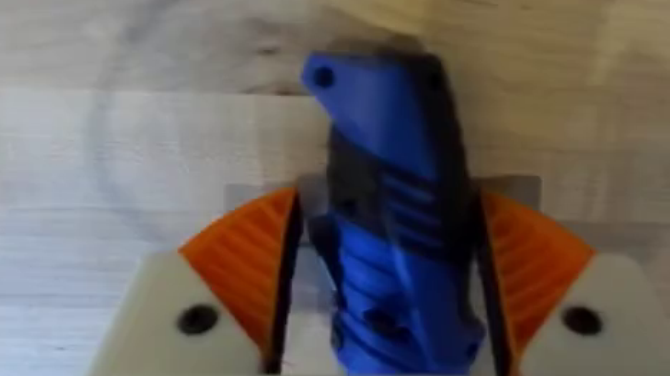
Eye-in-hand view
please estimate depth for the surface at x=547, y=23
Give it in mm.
178

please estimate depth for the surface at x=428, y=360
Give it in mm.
190

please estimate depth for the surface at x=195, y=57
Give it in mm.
190

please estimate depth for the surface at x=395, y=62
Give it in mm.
175

